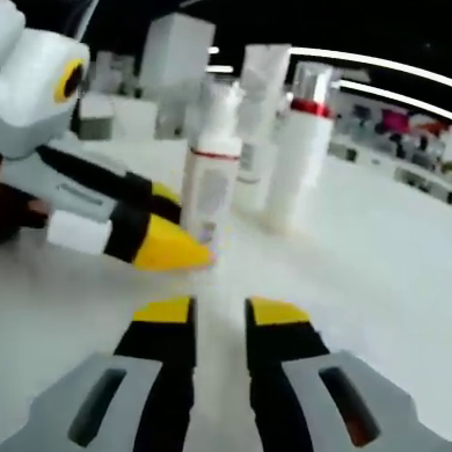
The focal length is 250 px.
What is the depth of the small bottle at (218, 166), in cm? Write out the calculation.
Real size ≈ 3.1 cm
Endpoints: (187, 160), (238, 170)
Size in pixels = √((238 − 187)² + (170 − 160)²) = 52 px
Depth = focal length × real size / size in pixels = 250 × 3.1 / 52 = 14.9 cm
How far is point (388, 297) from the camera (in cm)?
15.9
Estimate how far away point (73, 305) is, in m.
0.112
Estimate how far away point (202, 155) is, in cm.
14.1
